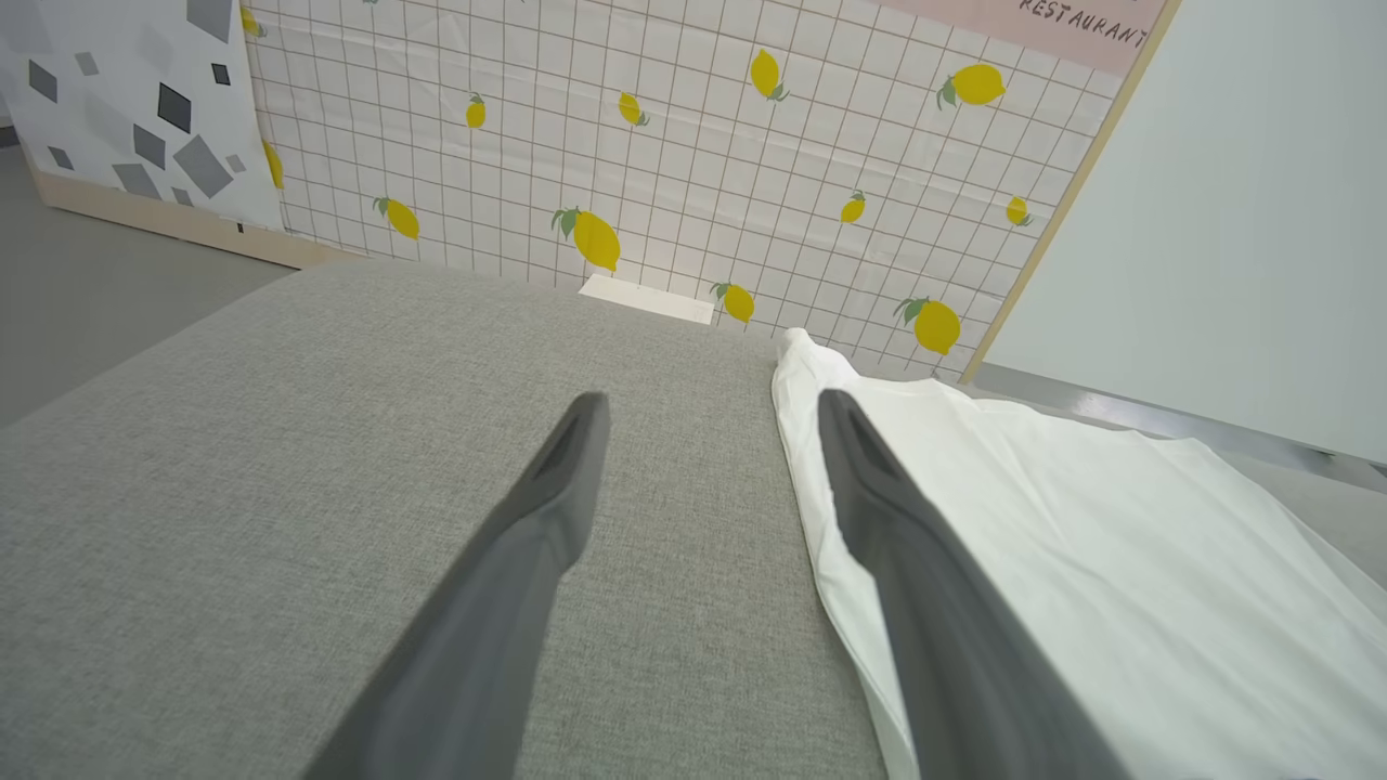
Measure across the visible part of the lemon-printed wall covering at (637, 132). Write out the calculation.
Physical span: about 119.8 cm
Edge pixels: (246, 38), (1042, 229)
Span in the image = sqrt((1042 - 246)^2 + (229 - 38)^2) = 819 px
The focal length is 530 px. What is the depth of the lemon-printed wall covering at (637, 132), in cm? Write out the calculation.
Depth = focal length * physical span / span in the image = 530 * 119.8 / 819 = 77.5 cm
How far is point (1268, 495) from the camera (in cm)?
34.7
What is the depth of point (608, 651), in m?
0.180
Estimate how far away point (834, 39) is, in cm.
67.5
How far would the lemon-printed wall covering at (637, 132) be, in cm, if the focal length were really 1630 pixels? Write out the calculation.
Depth = focal length * physical span / span in the image = 1630 * 119.8 / 819 = 238.4 cm
